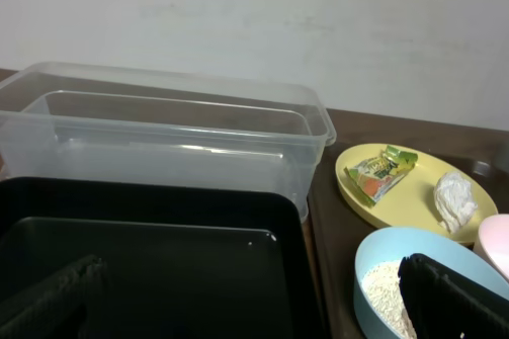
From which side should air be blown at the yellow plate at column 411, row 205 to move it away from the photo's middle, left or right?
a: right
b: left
b
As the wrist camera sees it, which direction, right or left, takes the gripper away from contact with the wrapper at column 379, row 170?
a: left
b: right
a
